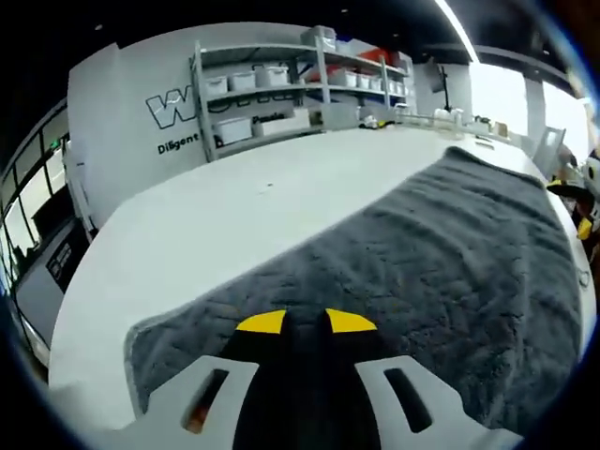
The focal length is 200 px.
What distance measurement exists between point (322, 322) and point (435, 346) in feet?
0.237

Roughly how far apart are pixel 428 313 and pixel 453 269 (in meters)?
0.052

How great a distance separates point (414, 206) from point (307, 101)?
3079mm

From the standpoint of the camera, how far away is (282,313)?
0.351ft

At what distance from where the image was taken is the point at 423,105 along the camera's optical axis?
4.203 metres

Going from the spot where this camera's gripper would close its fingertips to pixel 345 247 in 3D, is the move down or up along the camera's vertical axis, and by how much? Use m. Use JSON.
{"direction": "up", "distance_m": 0.030}

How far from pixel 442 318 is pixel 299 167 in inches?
16.35

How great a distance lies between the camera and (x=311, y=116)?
2.493m

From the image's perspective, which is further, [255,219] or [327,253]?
[255,219]

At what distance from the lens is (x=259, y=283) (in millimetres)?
153

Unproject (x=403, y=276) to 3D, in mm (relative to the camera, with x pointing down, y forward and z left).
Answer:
(39, 136, -76)

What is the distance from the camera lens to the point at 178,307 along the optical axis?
13.4 centimetres

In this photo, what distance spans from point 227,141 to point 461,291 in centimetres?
227.4

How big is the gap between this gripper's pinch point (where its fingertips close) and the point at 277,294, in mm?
24

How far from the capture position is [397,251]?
0.160 meters

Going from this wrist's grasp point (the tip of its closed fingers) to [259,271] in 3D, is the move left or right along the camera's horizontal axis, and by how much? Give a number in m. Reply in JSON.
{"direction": "left", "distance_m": 0.036}

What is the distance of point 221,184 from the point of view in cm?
44.3

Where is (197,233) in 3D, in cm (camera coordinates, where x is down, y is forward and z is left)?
(1.2, 24.9, 14.9)

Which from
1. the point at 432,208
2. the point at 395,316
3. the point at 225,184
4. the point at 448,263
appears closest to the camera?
the point at 395,316

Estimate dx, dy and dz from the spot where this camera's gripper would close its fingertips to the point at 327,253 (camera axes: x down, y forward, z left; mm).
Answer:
(-25, 49, -23)

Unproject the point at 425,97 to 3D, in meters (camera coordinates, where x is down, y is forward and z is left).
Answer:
(-3.635, 4.048, -3.461)

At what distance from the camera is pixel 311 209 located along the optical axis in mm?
257

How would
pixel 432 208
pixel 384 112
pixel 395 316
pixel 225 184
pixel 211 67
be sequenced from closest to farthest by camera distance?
pixel 395 316, pixel 432 208, pixel 225 184, pixel 211 67, pixel 384 112

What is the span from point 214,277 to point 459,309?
0.206 metres

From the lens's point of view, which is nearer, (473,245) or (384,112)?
(473,245)

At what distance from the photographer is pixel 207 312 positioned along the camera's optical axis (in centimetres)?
12.8
